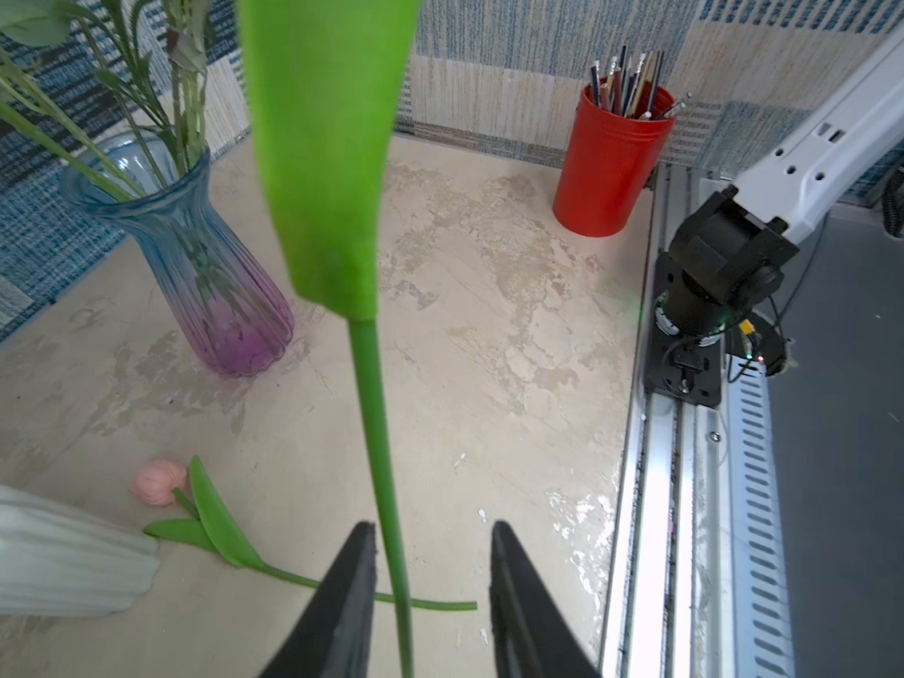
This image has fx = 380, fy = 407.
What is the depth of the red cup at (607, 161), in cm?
45.4
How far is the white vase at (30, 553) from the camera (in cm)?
23.1
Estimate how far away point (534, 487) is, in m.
0.36
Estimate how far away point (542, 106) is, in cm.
64.1
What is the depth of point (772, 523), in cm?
33.4
